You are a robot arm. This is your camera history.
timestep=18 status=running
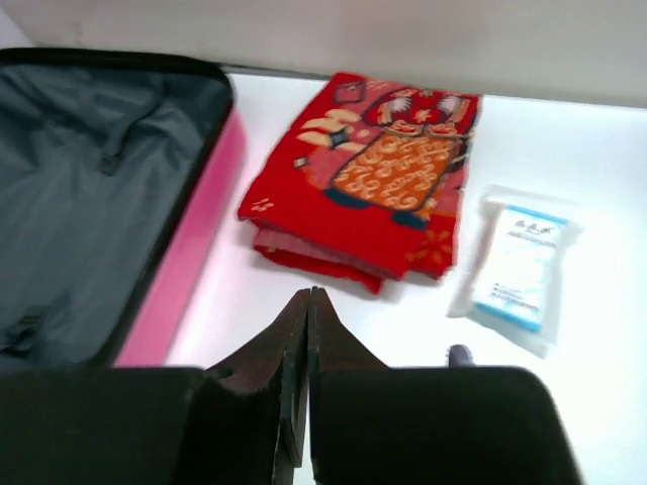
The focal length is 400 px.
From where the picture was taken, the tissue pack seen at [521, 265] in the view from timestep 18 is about 39.6 cm away.
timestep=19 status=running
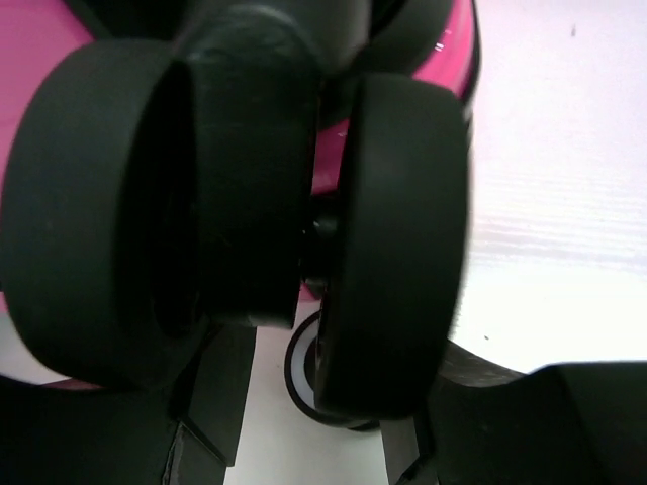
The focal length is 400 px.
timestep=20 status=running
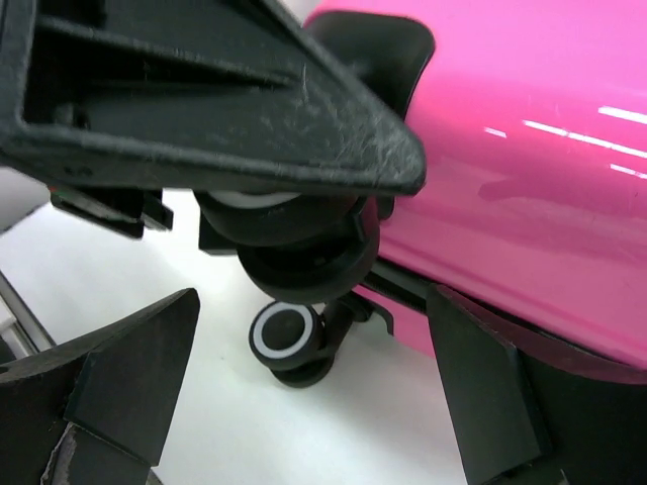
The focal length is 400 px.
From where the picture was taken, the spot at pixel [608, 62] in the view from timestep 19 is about 27.7 cm away.
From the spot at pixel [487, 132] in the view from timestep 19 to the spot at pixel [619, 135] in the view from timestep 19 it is 7.8 cm.
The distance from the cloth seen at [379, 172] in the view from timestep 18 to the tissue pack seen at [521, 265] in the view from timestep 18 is 18.0 cm.
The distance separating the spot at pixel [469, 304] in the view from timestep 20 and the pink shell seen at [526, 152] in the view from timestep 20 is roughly 5.6 cm.
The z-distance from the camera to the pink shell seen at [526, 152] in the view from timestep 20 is 13.3 cm.
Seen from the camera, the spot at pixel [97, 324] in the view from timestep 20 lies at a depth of 37.2 cm.
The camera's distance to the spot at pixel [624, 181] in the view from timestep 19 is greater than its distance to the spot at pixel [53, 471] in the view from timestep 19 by 18.9 cm.
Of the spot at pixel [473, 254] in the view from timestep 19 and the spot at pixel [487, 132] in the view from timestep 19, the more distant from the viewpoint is the spot at pixel [487, 132] in the view from timestep 19.
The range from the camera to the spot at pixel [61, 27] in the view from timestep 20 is 8.0 cm.
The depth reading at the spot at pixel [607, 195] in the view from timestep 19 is 23.2 cm.
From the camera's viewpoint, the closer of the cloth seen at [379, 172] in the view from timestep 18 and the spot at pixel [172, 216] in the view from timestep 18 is the spot at pixel [172, 216] in the view from timestep 18.
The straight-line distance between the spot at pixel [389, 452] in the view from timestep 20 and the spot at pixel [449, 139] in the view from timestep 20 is 22.6 cm.
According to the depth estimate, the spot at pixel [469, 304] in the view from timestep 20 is 12.1 cm from the camera.
